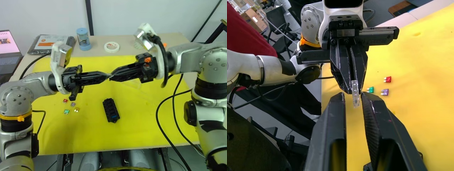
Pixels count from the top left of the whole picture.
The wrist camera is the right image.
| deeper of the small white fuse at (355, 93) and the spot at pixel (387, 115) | The small white fuse at (355, 93). |
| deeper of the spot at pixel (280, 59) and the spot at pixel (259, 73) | The spot at pixel (280, 59). |
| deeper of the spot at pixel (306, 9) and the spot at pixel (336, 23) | The spot at pixel (306, 9). |
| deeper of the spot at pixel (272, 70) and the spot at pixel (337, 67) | The spot at pixel (272, 70). |
